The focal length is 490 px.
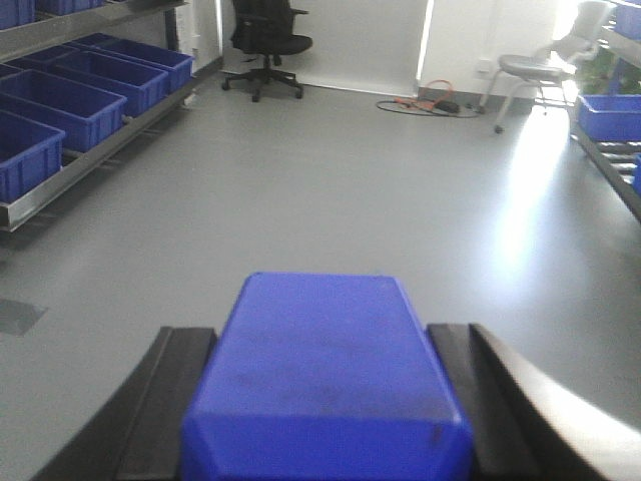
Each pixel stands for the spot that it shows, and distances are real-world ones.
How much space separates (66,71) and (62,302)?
1.334m

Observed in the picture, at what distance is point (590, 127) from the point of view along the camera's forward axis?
8.730ft

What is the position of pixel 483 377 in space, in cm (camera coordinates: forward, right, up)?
(9.3, 3.1, -2.9)

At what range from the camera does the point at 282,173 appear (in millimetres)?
2569

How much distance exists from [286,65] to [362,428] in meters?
4.233

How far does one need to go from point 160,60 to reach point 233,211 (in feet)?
4.522

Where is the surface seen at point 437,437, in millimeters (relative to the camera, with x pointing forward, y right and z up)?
(71, 17, -31)

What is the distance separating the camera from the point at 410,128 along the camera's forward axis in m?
3.312

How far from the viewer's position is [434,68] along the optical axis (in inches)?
150.70

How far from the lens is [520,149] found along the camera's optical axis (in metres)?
3.092

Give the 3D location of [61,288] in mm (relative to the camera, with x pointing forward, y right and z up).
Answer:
(1666, -873, -220)

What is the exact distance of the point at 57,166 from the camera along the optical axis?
6.167 ft

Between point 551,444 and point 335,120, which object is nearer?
point 551,444

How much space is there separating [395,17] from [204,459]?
408.0 cm

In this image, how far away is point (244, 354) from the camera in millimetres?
89

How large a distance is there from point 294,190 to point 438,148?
1100 millimetres

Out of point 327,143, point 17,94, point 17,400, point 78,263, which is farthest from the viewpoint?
point 327,143

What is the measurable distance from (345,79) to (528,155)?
1667 mm

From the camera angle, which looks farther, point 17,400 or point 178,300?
point 178,300

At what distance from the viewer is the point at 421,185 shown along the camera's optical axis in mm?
2565

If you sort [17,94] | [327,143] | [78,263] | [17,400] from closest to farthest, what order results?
1. [17,400]
2. [78,263]
3. [17,94]
4. [327,143]

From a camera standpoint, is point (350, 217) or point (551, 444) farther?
point (350, 217)

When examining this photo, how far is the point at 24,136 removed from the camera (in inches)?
73.83
